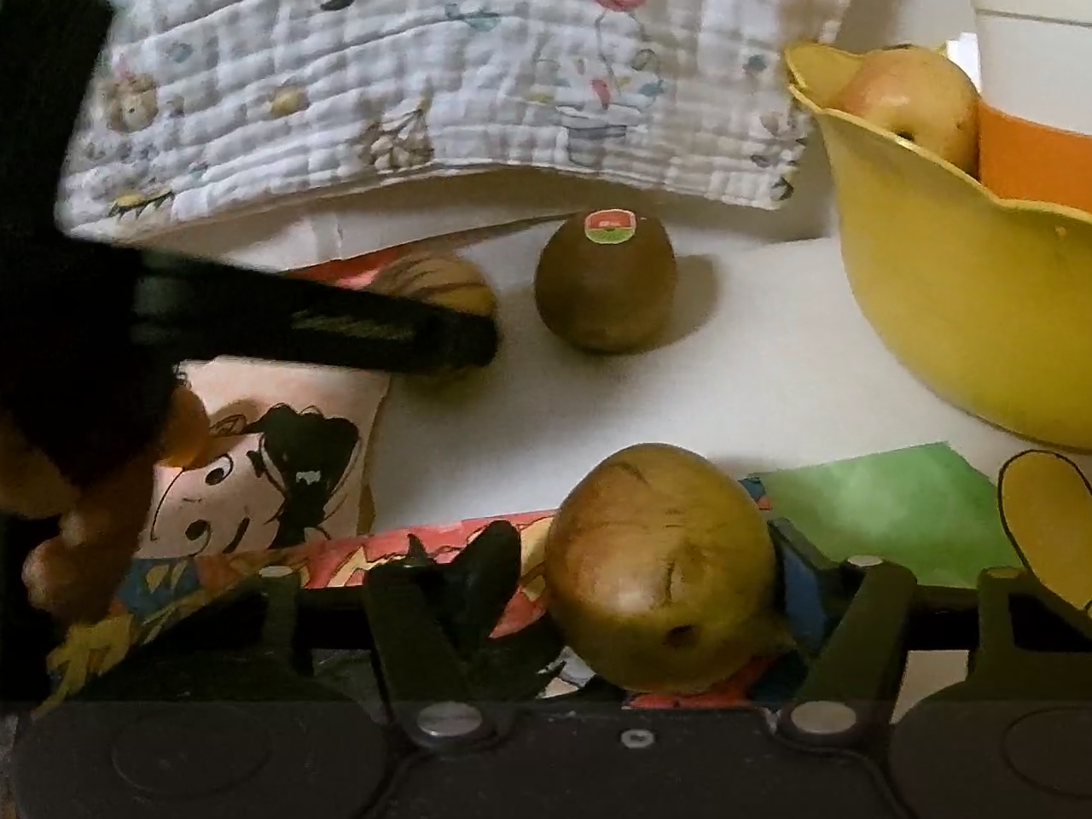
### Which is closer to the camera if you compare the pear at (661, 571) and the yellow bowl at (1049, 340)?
pear

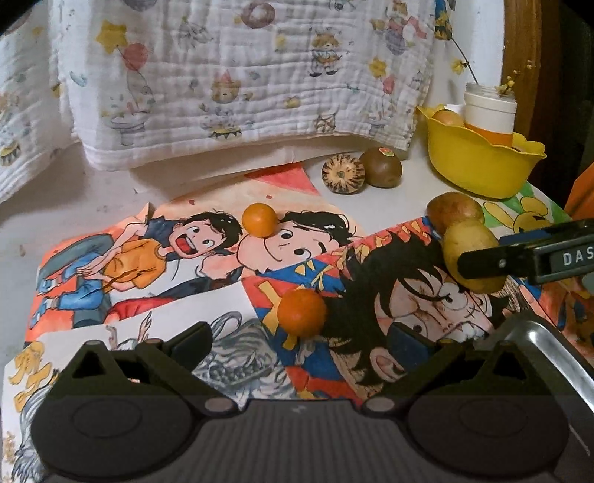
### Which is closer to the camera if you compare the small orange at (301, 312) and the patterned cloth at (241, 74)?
small orange

